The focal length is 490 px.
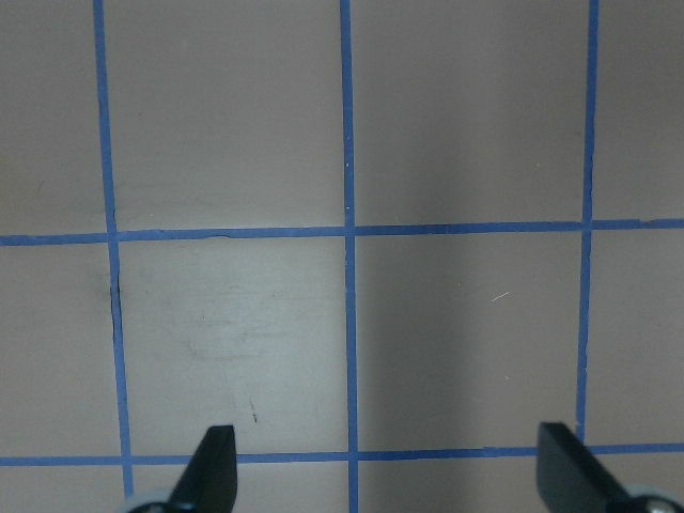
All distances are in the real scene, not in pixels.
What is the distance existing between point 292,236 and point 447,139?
0.184 metres

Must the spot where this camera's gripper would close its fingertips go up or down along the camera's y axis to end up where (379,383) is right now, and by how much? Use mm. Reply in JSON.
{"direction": "down", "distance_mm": 75}

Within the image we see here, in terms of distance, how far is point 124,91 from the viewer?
48.8cm

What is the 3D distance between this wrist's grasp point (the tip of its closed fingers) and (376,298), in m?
0.349

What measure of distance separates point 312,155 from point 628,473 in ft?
1.563

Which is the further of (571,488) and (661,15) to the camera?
(661,15)

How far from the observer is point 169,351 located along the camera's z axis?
51.3 cm

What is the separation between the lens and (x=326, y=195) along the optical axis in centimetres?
49.9

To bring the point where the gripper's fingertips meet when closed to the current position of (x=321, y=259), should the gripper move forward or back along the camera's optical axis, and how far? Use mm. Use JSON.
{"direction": "forward", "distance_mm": 344}

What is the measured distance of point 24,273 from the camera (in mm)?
505

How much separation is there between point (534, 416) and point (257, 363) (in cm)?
29.8

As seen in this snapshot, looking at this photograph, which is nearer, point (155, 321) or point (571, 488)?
point (571, 488)

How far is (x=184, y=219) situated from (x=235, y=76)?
15.1cm

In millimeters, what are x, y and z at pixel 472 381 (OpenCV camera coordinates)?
(132, 131, 518)

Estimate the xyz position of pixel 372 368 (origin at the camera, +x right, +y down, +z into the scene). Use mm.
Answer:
(27, 117, 516)

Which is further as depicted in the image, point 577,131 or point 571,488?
point 577,131

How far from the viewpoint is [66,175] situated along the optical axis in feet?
1.625

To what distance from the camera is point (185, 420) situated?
0.521 m

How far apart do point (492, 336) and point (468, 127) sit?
21.4 cm

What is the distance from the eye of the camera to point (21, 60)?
1.588 ft

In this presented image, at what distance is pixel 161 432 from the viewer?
0.522 metres

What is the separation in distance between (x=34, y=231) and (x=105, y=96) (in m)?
0.154

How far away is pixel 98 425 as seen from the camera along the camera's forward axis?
52.1cm

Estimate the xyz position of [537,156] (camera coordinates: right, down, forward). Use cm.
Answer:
(19.1, -10.0, 49.6)

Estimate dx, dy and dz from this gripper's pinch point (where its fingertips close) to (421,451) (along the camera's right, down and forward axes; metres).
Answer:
(0.068, 0.149, 0.364)
